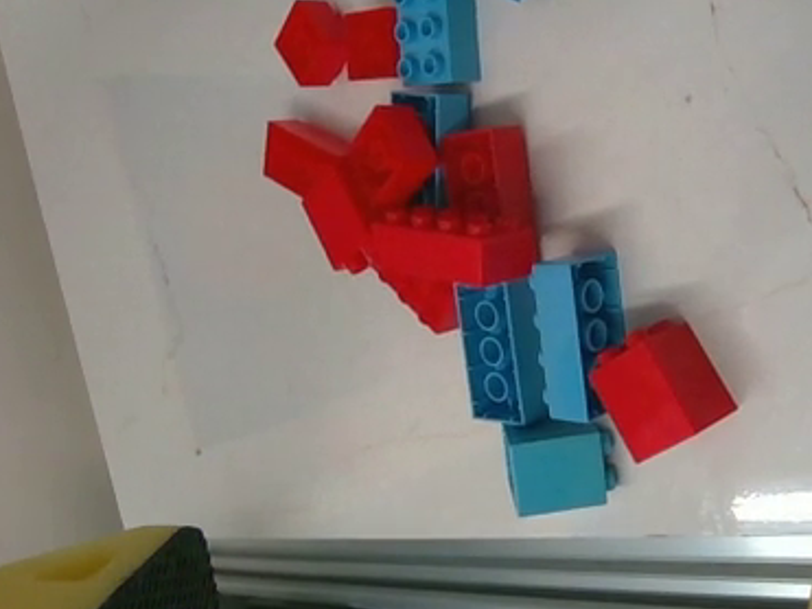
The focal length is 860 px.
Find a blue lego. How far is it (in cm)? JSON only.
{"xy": [436, 3], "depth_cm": 37.2}
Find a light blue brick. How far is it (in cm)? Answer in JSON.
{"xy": [557, 458], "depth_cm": 35.6}
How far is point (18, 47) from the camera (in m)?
0.743
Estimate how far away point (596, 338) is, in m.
0.345
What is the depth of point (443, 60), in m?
0.372
